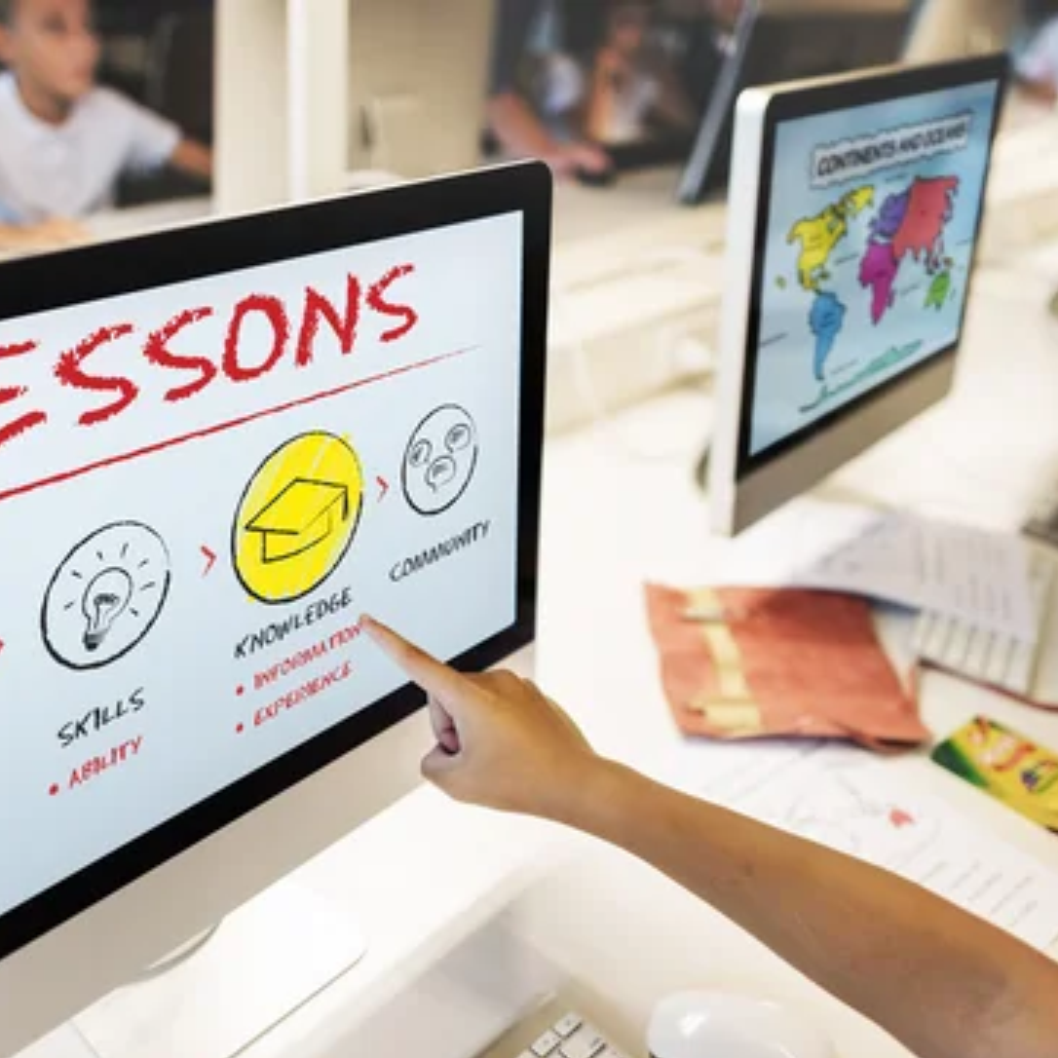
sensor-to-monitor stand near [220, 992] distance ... 1.117 m
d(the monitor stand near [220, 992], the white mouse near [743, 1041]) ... 0.329 m
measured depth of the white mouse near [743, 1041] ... 1.086 m
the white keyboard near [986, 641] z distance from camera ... 1.532 m
